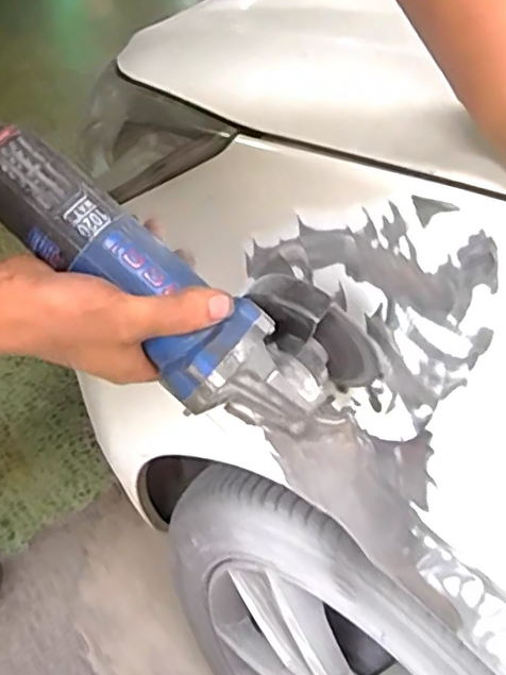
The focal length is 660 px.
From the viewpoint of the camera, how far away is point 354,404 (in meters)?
0.47

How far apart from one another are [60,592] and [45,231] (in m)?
0.83

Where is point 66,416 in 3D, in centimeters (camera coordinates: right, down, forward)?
(-36.9, 15.5, 130.8)

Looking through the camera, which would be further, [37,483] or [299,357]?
[37,483]

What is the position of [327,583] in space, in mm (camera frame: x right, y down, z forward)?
(64, 210, 580)

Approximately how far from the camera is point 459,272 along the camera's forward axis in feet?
1.30

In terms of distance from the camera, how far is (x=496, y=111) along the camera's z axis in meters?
0.36

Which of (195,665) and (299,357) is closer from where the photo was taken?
(299,357)

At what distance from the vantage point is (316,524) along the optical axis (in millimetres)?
578

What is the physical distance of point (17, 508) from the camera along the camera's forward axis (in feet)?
3.78

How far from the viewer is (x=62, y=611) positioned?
1031 millimetres

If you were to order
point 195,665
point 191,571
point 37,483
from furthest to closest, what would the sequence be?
point 37,483 → point 195,665 → point 191,571

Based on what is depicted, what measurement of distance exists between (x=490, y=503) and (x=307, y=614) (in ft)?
1.09

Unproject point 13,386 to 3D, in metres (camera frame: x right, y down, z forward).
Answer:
(-0.494, 0.101, 1.357)

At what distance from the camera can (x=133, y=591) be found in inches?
41.92

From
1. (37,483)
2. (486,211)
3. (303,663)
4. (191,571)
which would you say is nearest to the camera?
(486,211)

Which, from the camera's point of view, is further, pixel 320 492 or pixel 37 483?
pixel 37 483

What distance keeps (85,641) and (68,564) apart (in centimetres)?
12.3

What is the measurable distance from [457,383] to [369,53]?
0.28m

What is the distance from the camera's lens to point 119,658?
1.00 meters

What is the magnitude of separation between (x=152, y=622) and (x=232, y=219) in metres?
0.76

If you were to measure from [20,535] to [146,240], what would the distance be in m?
0.87

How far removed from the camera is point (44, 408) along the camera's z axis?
1323 mm
